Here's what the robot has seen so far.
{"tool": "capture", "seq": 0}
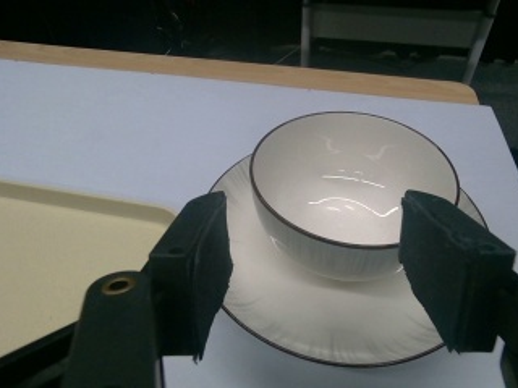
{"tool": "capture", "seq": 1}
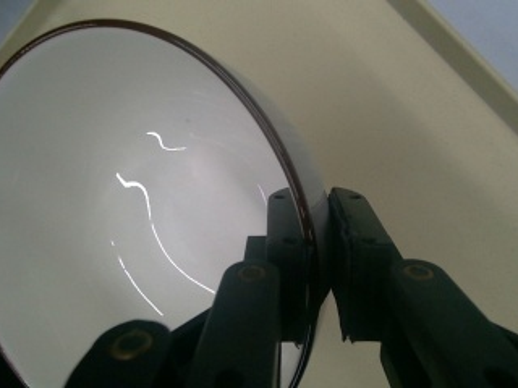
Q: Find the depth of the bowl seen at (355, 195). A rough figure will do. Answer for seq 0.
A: 0.25 metres
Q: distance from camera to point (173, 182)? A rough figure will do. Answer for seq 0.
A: 0.30 metres
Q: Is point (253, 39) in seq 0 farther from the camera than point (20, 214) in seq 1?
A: Yep
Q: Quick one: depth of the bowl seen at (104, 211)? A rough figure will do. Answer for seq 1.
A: 0.13 metres
